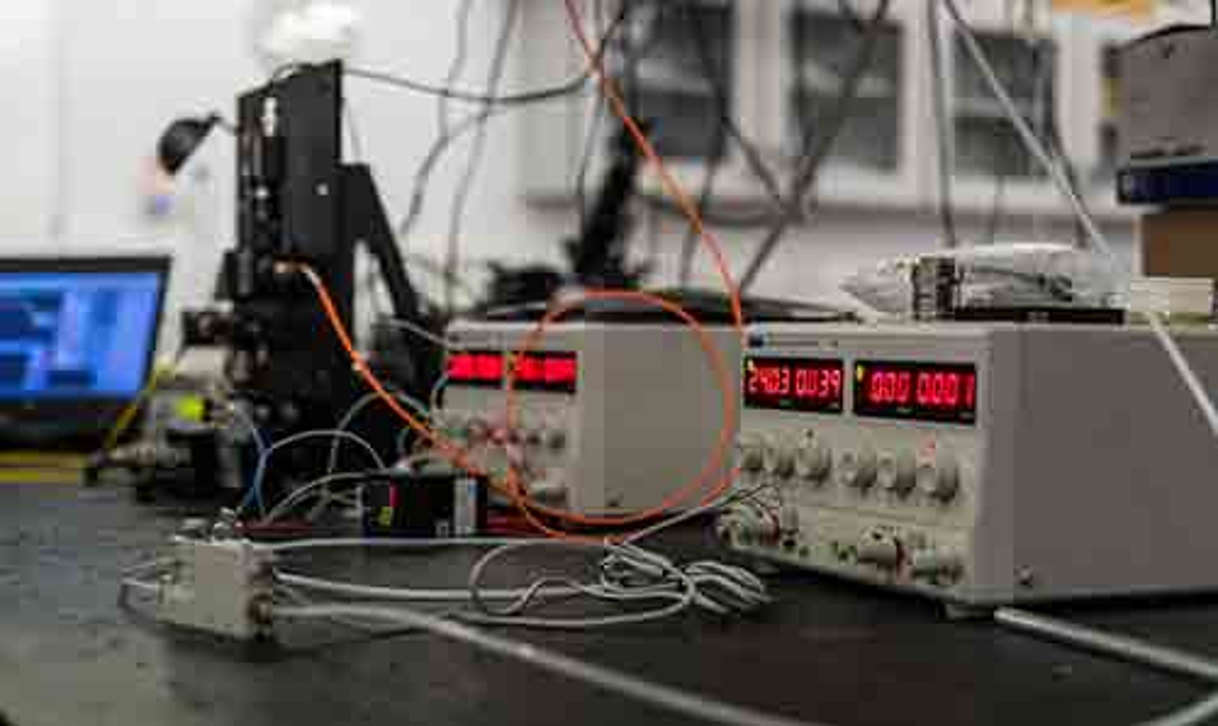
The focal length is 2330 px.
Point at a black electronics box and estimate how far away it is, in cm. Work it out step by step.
Pixel: (427, 505)
Edge pixels: (364, 510), (485, 503)
Size in pixels = √((485 − 364)² + (510 − 503)²) = 121 px
Real size ≈ 11.0 cm
Depth = focal length × real size ÷ size in pixels = 2330 × 11.0 ÷ 121 = 211.8 cm
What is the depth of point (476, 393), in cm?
240.5
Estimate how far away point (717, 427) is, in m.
2.239
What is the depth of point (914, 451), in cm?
176.6
